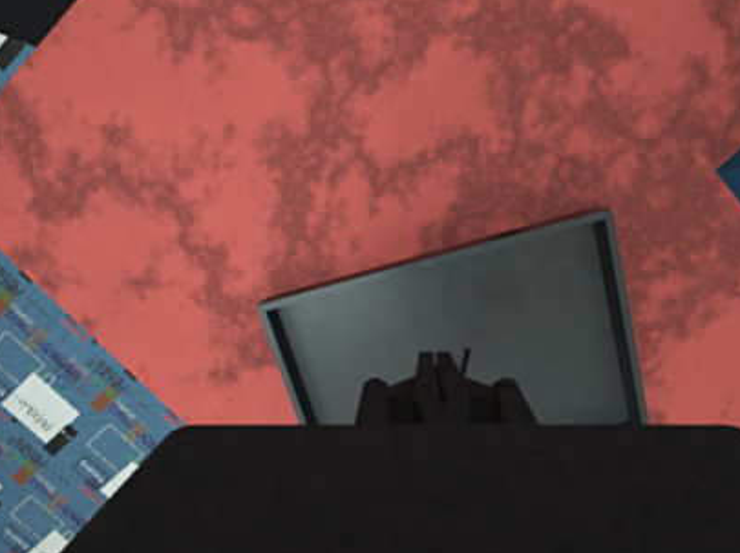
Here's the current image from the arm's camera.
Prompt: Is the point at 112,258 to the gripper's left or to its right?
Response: left

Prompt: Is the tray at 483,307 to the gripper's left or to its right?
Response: right

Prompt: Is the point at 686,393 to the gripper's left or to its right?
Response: right

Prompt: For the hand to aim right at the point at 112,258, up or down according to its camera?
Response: up

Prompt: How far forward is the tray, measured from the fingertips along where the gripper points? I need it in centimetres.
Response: 9.9

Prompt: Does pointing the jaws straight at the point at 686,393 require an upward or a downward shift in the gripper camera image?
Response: down

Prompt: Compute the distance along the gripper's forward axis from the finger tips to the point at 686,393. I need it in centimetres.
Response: 9.9

